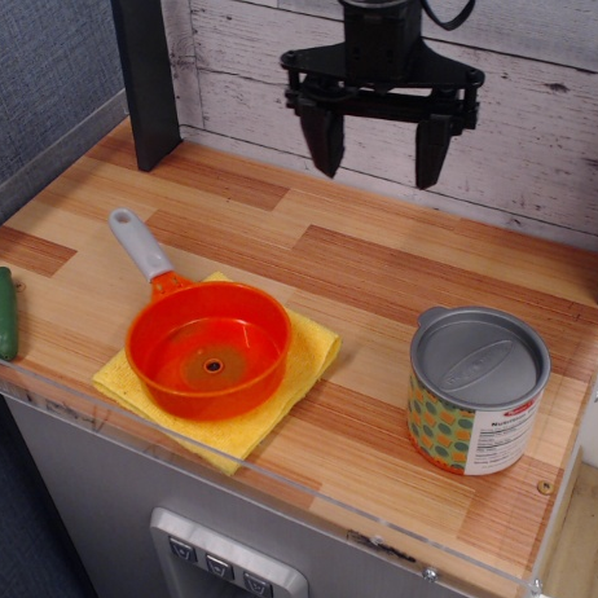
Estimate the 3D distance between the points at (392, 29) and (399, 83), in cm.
3.0
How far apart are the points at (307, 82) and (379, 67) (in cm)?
4.6
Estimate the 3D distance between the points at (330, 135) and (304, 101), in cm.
2.7
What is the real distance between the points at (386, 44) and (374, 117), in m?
0.05
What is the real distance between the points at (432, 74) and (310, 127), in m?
0.07
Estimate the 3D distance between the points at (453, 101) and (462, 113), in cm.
0.8
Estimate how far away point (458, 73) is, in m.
0.38
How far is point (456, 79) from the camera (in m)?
0.38
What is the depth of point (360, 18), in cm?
35.7
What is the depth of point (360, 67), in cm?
37.8
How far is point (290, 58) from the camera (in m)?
0.40
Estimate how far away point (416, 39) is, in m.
0.40
